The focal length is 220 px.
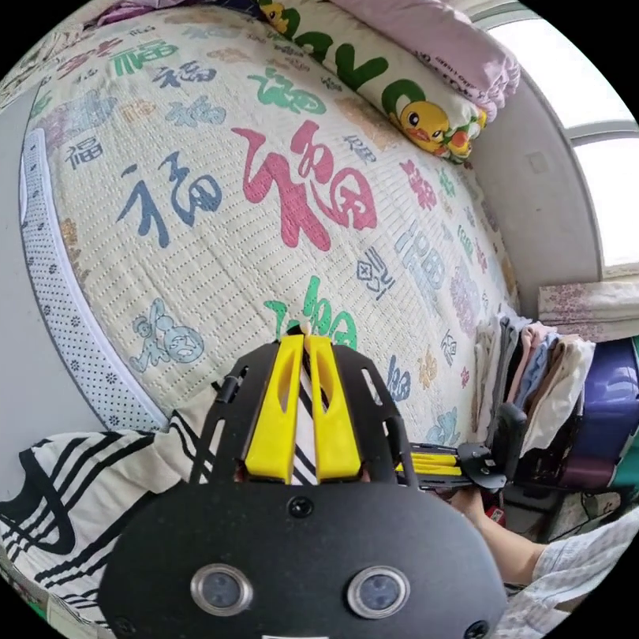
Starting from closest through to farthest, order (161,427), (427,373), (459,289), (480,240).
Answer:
(161,427)
(427,373)
(459,289)
(480,240)

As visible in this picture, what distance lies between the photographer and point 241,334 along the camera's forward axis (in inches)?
7.92

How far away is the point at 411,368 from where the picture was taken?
12.78 inches

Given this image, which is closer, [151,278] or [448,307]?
[151,278]

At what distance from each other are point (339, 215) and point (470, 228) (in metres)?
0.567

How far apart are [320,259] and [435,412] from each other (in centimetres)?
34.5

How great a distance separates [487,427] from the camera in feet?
1.537

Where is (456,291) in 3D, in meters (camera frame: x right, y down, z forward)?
(0.307, -0.066, 0.443)

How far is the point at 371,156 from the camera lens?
0.346 metres

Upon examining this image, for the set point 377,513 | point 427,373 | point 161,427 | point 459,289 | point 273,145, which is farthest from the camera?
point 459,289

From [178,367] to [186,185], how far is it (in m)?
0.184

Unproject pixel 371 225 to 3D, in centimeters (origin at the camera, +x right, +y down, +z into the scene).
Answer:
(7.9, -14.1, 31.2)

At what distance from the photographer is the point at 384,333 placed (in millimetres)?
298

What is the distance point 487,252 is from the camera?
65.8cm

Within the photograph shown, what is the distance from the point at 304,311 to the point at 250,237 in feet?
0.318

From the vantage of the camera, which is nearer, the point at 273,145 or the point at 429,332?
the point at 273,145

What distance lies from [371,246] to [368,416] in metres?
0.275

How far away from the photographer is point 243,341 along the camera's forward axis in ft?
0.658

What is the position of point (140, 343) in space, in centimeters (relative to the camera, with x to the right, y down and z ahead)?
(-15.3, 1.8, 15.1)

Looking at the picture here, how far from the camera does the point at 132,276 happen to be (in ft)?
0.498

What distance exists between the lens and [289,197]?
244mm

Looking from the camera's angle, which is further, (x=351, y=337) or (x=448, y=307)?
(x=448, y=307)

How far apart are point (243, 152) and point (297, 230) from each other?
0.125 meters
